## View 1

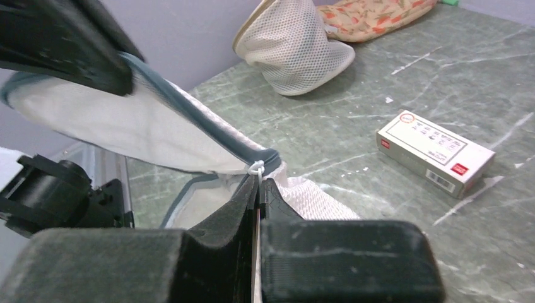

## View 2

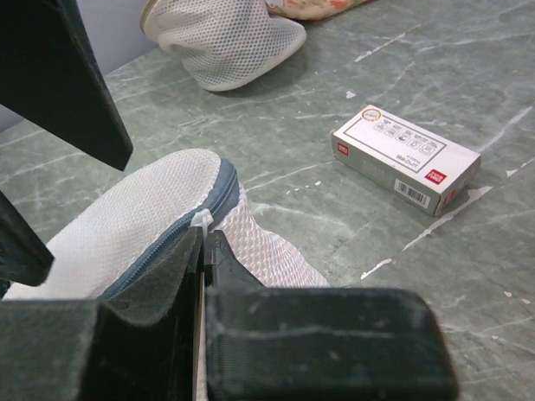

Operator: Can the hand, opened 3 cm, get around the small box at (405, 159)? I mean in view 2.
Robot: Nope.
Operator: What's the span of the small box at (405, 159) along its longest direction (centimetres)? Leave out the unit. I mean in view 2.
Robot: 11.7
